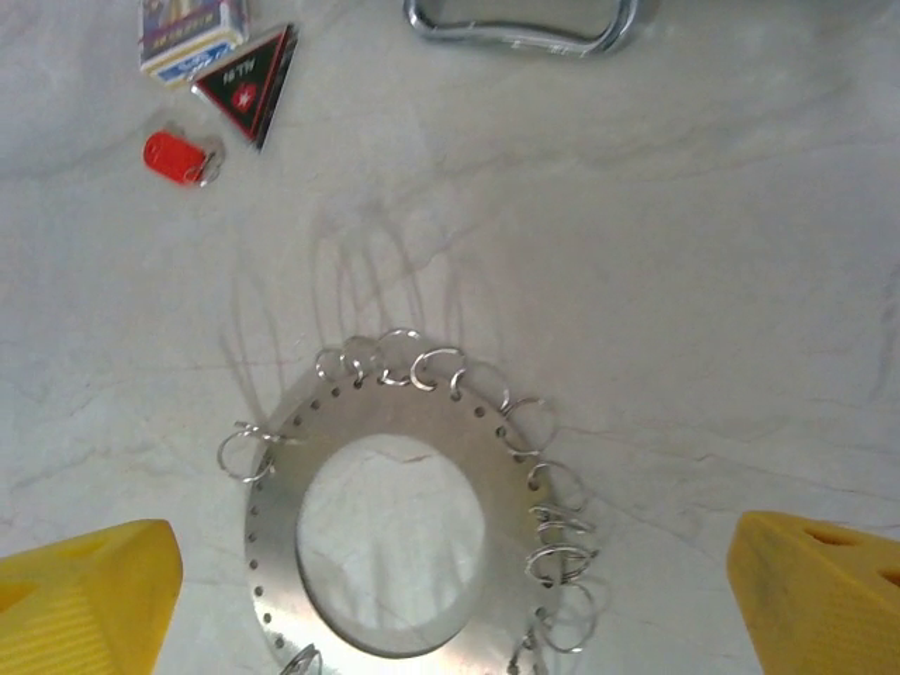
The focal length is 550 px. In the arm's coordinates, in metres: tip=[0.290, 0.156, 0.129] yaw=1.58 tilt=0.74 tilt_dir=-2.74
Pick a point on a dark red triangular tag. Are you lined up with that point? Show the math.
Dark red triangular tag: pixel (246, 83)
Going straight down, the gripper lands at: (557, 498)
Offset right in the picture: about -0.145 m
Offset up in the picture: about 0.204 m
Picture right, in the arm's axes = (cos(yaw), sin(yaw)) = (cos(1.58), sin(1.58)) = (-0.009, 1.000)
Picture up, in the arm's axes = (-sin(yaw), cos(yaw)) = (-1.000, -0.009)
Move = offset right * picture right + offset up * picture up = -0.145 * (-0.009, 1.000) + 0.204 * (-1.000, -0.009) = (-0.203, -0.147) m
New position = tip + move = (0.290, 0.156) + (-0.203, -0.147) = (0.087, 0.009) m
Length of the move = sqrt((-0.203)^2 + (-0.147)^2) = 0.251 m
Lined up (within 0.02 m)? 0.251 >= 0.02, so no
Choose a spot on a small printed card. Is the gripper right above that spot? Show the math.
Small printed card: pixel (189, 30)
Going straight down, the gripper lands at: (557, 498)
Offset right in the picture: about -0.175 m
Offset up in the picture: about 0.237 m
Picture right, in the arm's axes = (cos(yaw), sin(yaw)) = (cos(1.58), sin(1.58)) = (-0.009, 1.000)
Picture up, in the arm's axes = (-sin(yaw), cos(yaw)) = (-1.000, -0.009)
Move = offset right * picture right + offset up * picture up = -0.175 * (-0.009, 1.000) + 0.237 * (-1.000, -0.009) = (-0.235, -0.177) m
New position = tip + move = (0.290, 0.156) + (-0.235, -0.177) = (0.055, -0.021) m
Length of the move = sqrt((-0.235)^2 + (-0.177)^2) = 0.294 m
Lined up (within 0.02 m)? 0.294 >= 0.02, so no
